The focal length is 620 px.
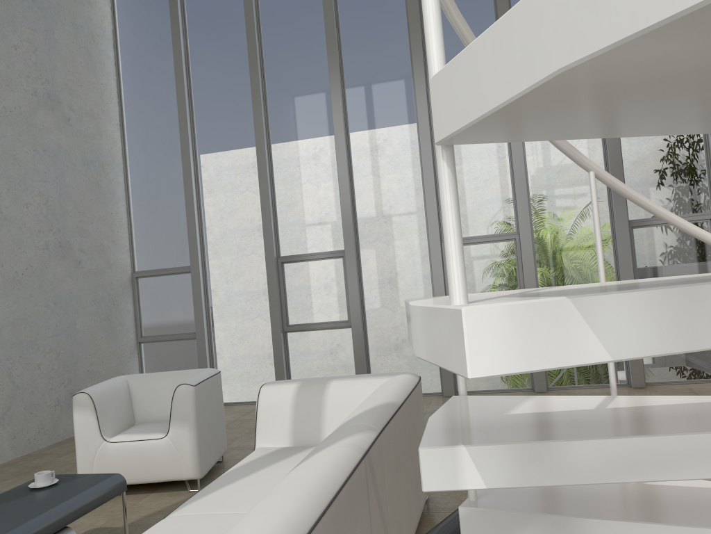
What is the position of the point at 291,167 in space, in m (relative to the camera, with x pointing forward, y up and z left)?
(6.89, 1.11, 0.71)

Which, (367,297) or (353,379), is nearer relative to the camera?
(353,379)

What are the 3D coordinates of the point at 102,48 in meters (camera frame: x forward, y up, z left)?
(7.14, 2.53, 2.93)

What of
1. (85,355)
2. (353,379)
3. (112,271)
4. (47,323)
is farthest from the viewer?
(112,271)

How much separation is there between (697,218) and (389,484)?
4.96m

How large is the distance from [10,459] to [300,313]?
3.05 m

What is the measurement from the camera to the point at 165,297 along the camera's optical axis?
723cm

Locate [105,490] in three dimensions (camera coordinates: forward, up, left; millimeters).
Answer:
(2949, -1069, 1196)

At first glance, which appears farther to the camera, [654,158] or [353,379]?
[654,158]

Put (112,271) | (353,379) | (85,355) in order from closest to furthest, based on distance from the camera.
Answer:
(353,379) < (85,355) < (112,271)

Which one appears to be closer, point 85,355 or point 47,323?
point 47,323

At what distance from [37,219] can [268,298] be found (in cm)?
245

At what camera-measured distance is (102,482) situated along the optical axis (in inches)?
117

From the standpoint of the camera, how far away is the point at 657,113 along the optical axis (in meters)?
0.49

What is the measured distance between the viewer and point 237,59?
7052 millimetres

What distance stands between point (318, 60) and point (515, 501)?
20.8 ft

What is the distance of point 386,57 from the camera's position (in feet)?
21.9

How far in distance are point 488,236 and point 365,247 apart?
1.31 m

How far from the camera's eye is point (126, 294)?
7135mm

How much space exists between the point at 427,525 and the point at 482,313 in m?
2.88

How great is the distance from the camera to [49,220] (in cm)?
602

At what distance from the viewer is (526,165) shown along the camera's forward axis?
20.7 ft

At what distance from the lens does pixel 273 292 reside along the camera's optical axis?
6806 mm
